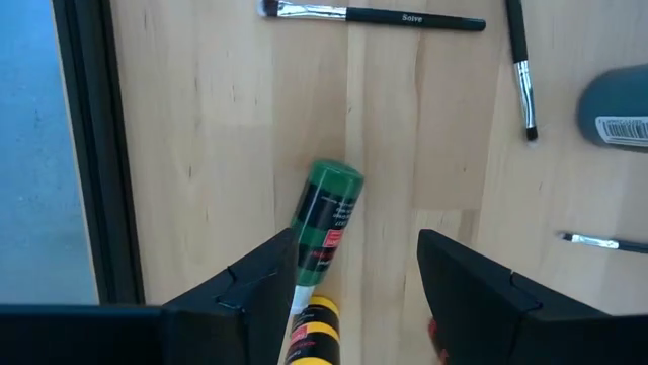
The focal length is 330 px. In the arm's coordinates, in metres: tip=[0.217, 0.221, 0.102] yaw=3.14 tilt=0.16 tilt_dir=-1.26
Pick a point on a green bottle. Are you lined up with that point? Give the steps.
Green bottle: at (326, 220)
Spot straight below the gripper: (351, 189)
Error right in the image ~ -0.015 m
Error up in the image ~ -0.018 m
Image right, in the arm's axes = (cos(yaw), sin(yaw)) = (cos(3.14), sin(3.14)) = (-1.000, 0.002)
Image up, in the arm's axes = (-sin(yaw), cos(yaw)) = (-0.002, -1.000)
Move = error right * image right + error up * image up = -0.015 * (-1.000, 0.002) + (-0.018) * (-0.002, -1.000) = (0.015, 0.018) m
New position = tip + move = (0.217, 0.221) + (0.015, 0.018) = (0.232, 0.239) m
Length of the move = sqrt(0.015**2 + 0.018**2) = 0.023 m
Lined up (within 0.02 m)? 0.023 >= 0.02, so no
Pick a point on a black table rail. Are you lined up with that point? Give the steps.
Black table rail: at (96, 152)
Spot straight below the gripper: (351, 189)
Error right in the image ~ -0.161 m
Error up in the image ~ 0.022 m
Image right, in the arm's axes = (cos(yaw), sin(yaw)) = (cos(3.14), sin(3.14)) = (-1.000, 0.002)
Image up, in the arm's axes = (-sin(yaw), cos(yaw)) = (-0.002, -1.000)
Move = error right * image right + error up * image up = -0.161 * (-1.000, 0.002) + 0.022 * (-0.002, -1.000) = (0.161, -0.022) m
New position = tip + move = (0.217, 0.221) + (0.161, -0.022) = (0.378, 0.199) m
Length of the move = sqrt(0.161**2 + (-0.022)**2) = 0.162 m
Lined up (within 0.02 m)? 0.162 >= 0.02, so no
